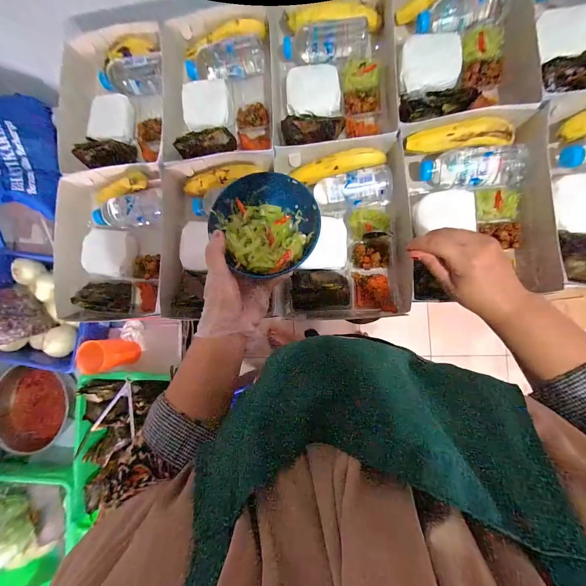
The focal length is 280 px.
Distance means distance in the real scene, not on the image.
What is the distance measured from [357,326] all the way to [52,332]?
1.065 metres

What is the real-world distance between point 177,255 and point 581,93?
686 millimetres

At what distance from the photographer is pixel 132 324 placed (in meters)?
0.809

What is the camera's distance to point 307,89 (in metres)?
0.492

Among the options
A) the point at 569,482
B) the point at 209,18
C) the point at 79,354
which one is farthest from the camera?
the point at 79,354

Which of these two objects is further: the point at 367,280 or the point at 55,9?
the point at 55,9

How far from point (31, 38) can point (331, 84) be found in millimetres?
1340

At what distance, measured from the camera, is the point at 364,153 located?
450 mm

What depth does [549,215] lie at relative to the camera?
1.312ft

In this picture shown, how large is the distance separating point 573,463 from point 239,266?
328mm

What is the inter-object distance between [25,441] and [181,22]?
1.204 metres

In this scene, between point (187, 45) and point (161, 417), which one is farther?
point (187, 45)

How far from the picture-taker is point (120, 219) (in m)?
0.534

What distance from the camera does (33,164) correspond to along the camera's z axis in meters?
0.673

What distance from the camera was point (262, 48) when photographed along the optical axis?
1.675 ft

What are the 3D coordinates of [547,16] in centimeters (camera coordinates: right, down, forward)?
(42.0, -45.6, 45.4)

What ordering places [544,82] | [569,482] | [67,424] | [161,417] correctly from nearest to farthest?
1. [569,482]
2. [161,417]
3. [544,82]
4. [67,424]

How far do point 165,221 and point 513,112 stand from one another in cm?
58.8

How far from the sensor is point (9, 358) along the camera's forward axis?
31.18 inches

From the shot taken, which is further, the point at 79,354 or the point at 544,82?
the point at 79,354

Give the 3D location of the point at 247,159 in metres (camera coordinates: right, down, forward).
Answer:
(-0.082, -0.240, 0.495)

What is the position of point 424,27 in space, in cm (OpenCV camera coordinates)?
(22.4, -45.4, 47.2)

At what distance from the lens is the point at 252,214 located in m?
0.372
